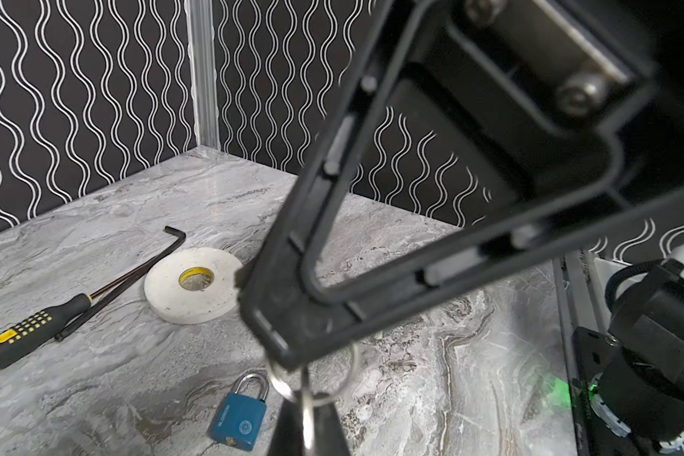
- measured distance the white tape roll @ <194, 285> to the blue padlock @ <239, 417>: 0.18 metres
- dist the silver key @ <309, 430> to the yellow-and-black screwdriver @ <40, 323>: 0.39 metres
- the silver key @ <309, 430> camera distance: 0.08 metres
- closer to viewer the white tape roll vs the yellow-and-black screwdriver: the yellow-and-black screwdriver
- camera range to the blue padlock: 0.30 metres
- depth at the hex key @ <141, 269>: 0.46 metres
